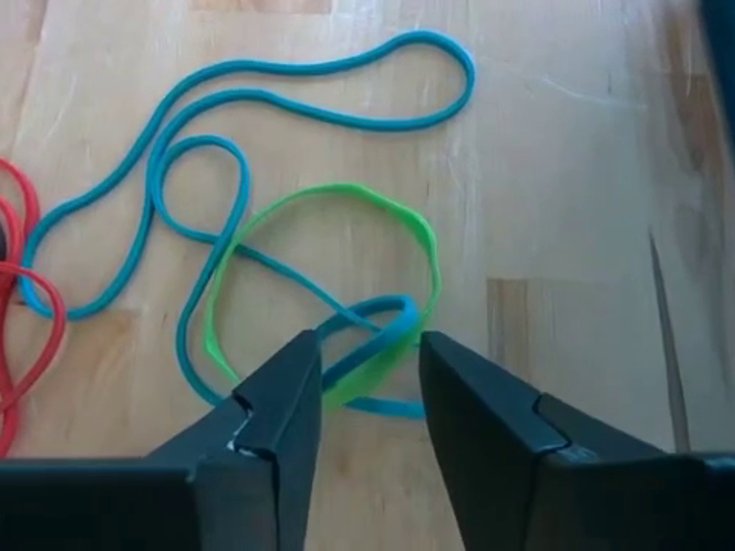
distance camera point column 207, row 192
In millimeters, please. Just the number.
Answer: 131
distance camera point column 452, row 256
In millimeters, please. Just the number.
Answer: 131
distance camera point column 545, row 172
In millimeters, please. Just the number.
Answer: 139
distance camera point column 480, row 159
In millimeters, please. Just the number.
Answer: 139
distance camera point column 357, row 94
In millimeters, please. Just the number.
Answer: 142
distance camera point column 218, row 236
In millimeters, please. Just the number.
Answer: 128
